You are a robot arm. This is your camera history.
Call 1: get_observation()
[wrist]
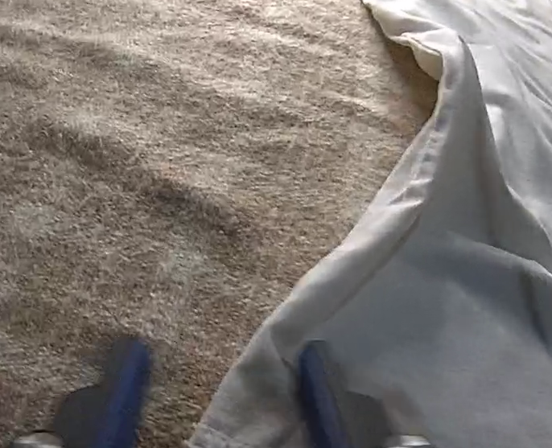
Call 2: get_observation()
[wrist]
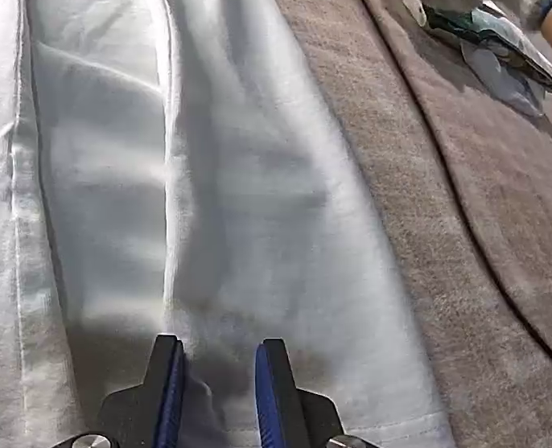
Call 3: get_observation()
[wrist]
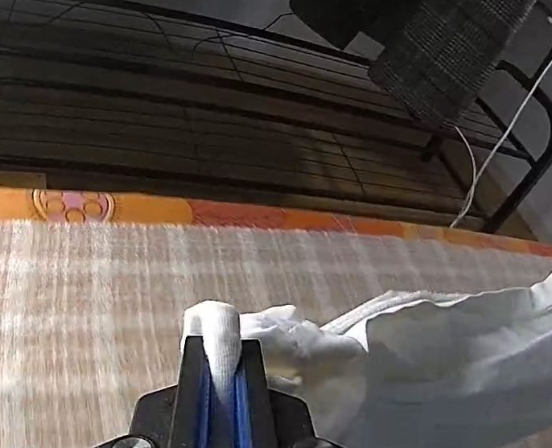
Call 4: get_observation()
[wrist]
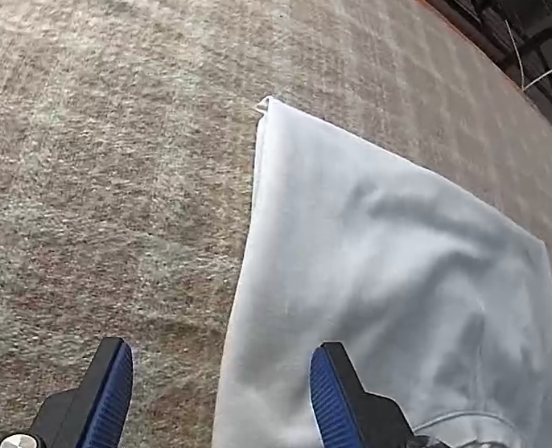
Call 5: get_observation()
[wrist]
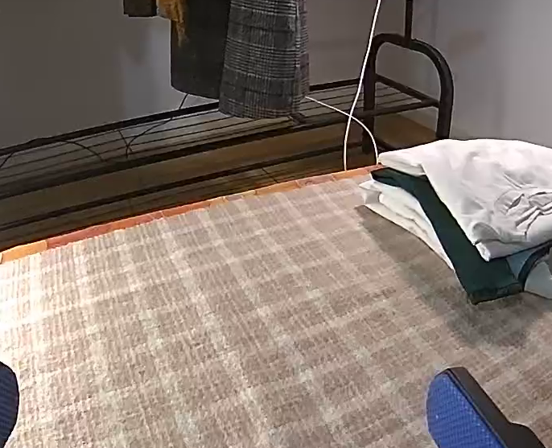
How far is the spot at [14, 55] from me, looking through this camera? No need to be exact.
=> Roughly 120 cm
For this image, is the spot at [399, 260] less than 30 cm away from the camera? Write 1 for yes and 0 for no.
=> 0
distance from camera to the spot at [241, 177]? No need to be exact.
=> Roughly 134 cm
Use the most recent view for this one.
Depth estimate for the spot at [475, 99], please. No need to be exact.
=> Roughly 144 cm
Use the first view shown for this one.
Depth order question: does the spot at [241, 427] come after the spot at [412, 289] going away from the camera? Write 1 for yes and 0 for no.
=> 0
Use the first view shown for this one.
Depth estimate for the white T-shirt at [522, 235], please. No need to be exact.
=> Roughly 19 cm
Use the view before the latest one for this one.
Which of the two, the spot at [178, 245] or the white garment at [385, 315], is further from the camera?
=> The white garment at [385, 315]
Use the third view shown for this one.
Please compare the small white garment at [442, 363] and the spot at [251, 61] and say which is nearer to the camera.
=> The small white garment at [442, 363]
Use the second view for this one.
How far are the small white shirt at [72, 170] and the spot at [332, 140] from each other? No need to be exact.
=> Roughly 12 cm
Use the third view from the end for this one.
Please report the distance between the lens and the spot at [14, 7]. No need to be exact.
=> Roughly 85 cm
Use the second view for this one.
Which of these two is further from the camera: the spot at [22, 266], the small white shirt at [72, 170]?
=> The small white shirt at [72, 170]
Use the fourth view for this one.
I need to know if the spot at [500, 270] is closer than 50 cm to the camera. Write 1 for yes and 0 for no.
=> 1
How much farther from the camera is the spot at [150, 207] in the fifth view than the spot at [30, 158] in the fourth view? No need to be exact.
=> 105 cm
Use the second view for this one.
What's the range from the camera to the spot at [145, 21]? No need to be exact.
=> Roughly 21 cm
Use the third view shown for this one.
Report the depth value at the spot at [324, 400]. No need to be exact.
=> Roughly 15 cm
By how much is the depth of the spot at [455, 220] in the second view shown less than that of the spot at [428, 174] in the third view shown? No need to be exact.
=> 101 cm
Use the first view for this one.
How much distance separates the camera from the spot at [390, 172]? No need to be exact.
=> Roughly 19 cm
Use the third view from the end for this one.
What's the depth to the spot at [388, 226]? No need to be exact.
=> Roughly 43 cm
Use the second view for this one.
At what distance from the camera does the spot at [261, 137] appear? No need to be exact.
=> Roughly 20 cm
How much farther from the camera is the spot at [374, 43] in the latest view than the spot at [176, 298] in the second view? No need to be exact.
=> 115 cm
